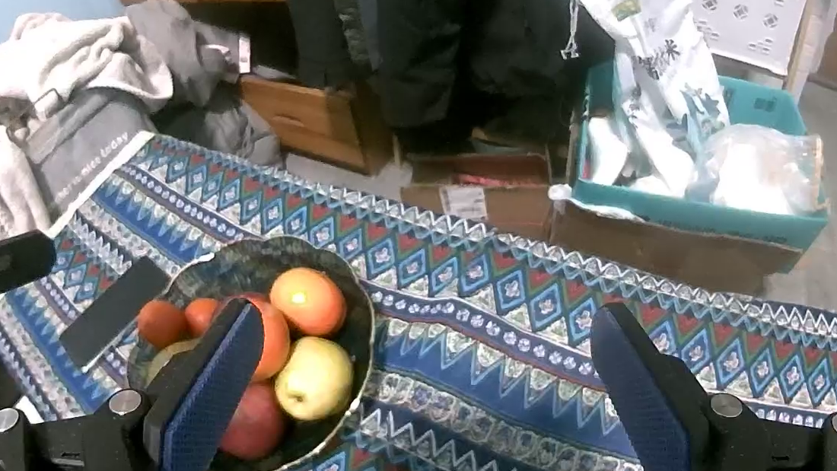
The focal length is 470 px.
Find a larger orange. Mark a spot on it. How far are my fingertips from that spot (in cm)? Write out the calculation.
Where the fingertips would meet: at (430, 312), depth ≈ 12.9 cm
Larger orange: at (309, 297), depth ≈ 37.7 cm
Ahead = object depth - fingertip depth = 37.7 - 12.9 = 24.8 cm
Right of the fingertips ≈ -10.0 cm
Down from the fingertips ≈ 5.9 cm
Straight-line distance = sqrt(ahead^2 + right^2 + down^2) = sqrt(24.8^2 + (-10.0)^2 + 5.9^2) = 27.4 cm
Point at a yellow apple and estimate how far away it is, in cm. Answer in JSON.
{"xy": [313, 386], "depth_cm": 31.4}
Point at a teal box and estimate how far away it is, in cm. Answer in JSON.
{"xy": [752, 104], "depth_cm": 61.6}
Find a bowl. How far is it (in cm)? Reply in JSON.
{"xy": [246, 266], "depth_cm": 44.4}
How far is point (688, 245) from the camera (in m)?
0.529
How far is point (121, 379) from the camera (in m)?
0.382
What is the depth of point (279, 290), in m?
0.383
